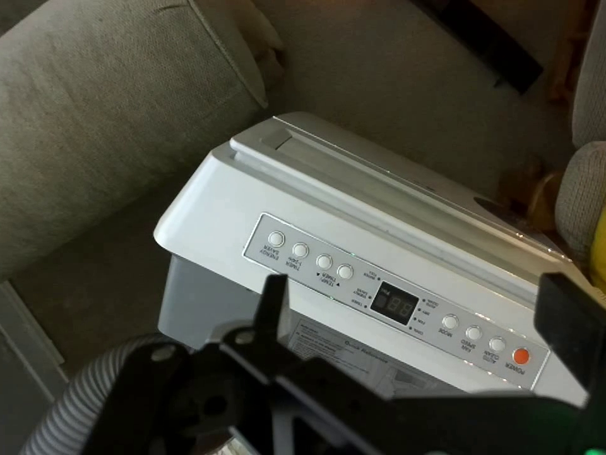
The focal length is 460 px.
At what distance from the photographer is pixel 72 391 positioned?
2.616 ft

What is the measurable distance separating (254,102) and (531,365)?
17.71 inches

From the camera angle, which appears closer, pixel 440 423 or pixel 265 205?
pixel 440 423

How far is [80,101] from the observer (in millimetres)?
574

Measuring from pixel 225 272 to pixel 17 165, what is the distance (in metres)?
0.343

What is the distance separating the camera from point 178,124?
0.587m

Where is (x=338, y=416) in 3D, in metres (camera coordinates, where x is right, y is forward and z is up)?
(0.006, 0.081, -0.033)

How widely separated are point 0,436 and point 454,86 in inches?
57.86

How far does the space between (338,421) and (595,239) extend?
782 millimetres

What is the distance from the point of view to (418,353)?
0.451 m

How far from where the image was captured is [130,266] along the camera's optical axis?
4.540ft

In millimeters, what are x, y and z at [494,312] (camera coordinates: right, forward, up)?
(188, 443, -83)

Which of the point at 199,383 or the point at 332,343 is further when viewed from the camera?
the point at 332,343

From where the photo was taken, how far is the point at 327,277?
1.482 feet

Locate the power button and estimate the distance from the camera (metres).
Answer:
(521, 356), 0.445 metres

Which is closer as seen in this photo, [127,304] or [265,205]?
[265,205]

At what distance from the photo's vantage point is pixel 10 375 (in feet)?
4.316

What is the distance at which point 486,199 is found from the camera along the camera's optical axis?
2.648 ft
